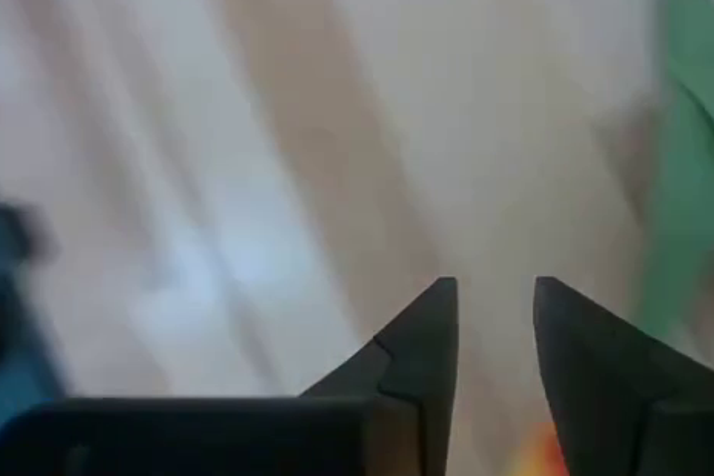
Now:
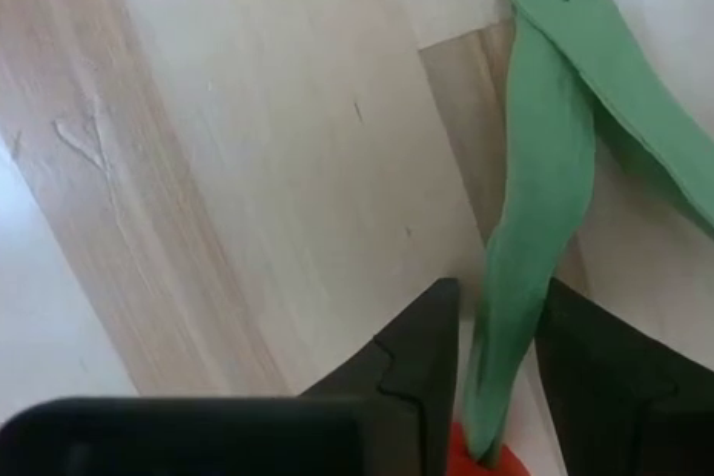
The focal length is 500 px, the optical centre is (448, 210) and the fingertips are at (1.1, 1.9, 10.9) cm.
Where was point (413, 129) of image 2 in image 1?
[585, 185]
